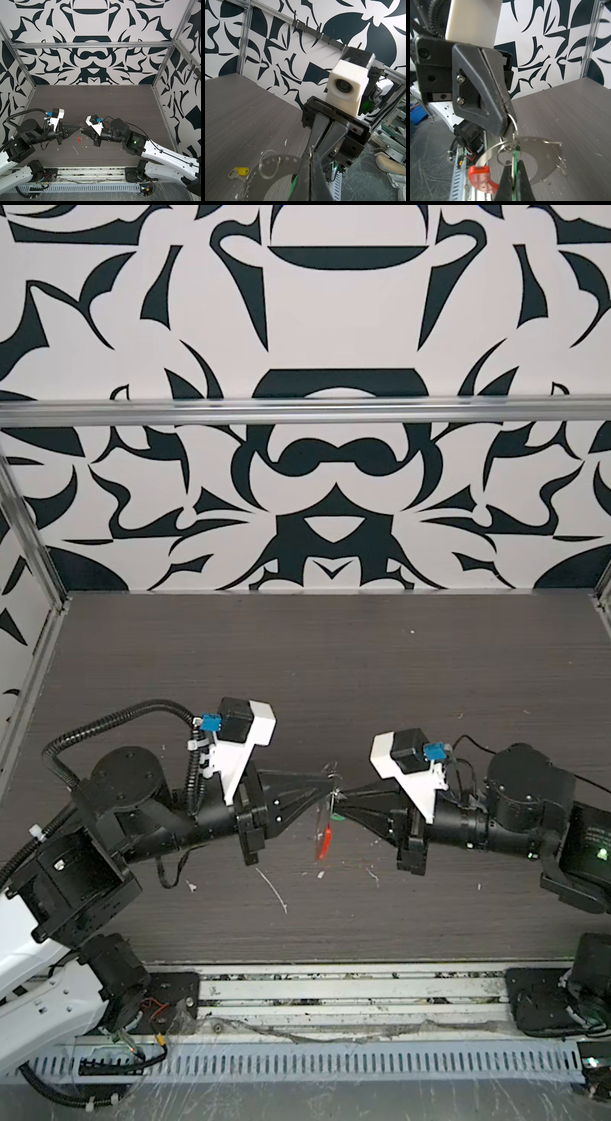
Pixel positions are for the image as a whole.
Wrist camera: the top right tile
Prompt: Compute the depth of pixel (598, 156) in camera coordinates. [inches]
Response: 14.6 inches.

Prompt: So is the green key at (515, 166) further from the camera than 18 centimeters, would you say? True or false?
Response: False.

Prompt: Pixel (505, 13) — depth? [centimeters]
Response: 52.8 centimeters.

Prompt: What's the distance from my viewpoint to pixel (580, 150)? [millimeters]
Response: 395 millimeters.

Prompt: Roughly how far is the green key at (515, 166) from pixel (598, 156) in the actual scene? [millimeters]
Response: 432 millimeters.

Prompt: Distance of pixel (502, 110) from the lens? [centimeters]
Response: 7.0 centimeters.

